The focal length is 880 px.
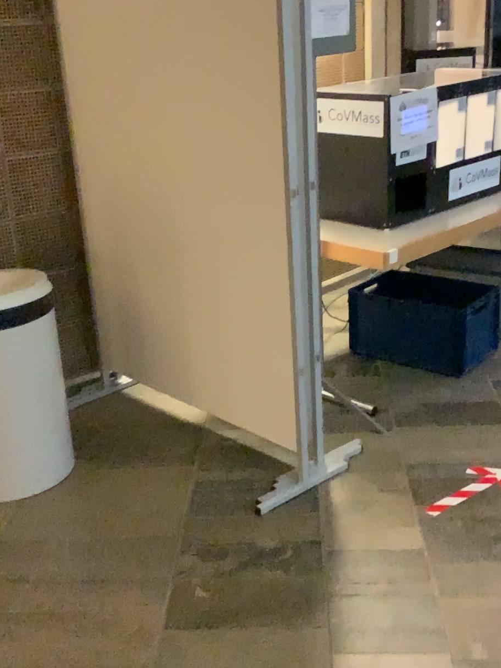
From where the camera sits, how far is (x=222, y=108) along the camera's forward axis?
281 centimetres

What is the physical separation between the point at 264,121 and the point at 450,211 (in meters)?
1.20

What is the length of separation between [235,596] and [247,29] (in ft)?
5.49

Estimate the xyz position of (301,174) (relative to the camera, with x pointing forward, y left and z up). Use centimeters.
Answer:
(269, -16, 49)

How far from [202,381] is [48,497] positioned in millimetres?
695

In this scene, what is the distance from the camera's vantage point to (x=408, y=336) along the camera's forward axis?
3.93 m

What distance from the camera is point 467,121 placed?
366 centimetres

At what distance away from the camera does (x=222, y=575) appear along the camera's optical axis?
2.62m

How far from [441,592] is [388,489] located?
1.87 feet

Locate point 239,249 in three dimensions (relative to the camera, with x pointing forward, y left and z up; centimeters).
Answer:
(295, 4, 29)

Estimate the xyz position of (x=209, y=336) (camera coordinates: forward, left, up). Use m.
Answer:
(3.22, 0.15, -0.01)

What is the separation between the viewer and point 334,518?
2.88m

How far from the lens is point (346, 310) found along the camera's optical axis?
4028mm

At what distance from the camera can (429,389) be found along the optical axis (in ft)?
12.3

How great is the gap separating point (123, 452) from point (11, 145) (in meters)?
1.30

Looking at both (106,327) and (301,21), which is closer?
(301,21)

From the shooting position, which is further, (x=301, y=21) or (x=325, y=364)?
(x=325, y=364)

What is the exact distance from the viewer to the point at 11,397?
2.99m

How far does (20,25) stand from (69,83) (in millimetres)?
292

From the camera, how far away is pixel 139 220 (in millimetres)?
3323
